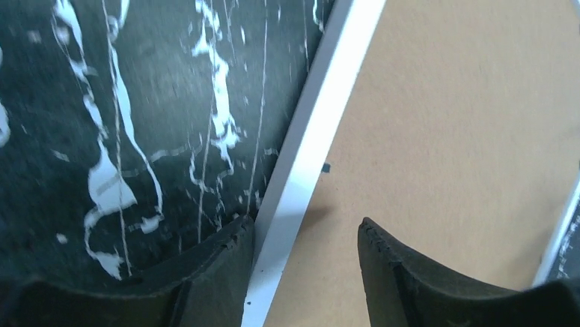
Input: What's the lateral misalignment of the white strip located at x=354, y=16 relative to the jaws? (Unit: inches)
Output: Should be 0.9in right.
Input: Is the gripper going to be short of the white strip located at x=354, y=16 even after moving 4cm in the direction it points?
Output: yes
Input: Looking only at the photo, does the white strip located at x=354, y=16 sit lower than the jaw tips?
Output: No.
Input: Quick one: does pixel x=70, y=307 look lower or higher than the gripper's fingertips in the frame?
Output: Pixel x=70, y=307 is lower in the frame.
